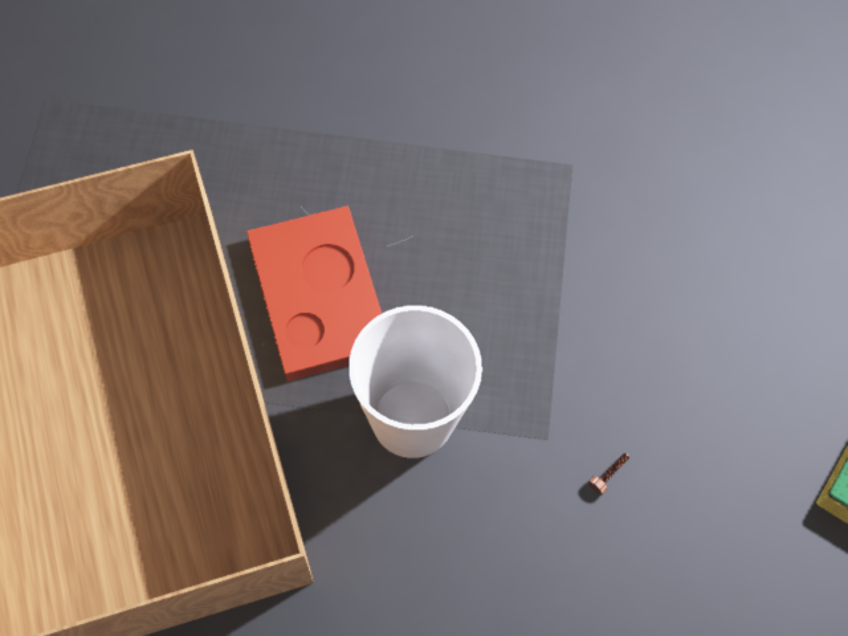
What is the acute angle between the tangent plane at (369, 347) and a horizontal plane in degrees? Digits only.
83

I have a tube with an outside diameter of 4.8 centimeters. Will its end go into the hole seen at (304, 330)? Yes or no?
no

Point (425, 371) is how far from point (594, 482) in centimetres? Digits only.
14.6

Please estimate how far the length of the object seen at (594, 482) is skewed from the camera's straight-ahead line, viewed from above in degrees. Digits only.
42

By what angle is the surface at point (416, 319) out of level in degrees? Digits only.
83

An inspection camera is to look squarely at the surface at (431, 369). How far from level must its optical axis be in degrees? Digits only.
7

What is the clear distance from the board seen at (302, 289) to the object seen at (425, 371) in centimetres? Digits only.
2.1

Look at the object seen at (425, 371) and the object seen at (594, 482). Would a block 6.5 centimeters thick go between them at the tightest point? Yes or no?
yes

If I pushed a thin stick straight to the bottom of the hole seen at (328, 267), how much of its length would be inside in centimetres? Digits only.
0.4

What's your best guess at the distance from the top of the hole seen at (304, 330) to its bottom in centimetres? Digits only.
0.5

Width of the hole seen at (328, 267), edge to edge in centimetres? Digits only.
4.1

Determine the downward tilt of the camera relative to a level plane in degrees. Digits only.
67

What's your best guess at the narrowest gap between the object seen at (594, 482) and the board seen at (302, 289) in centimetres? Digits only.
17.5

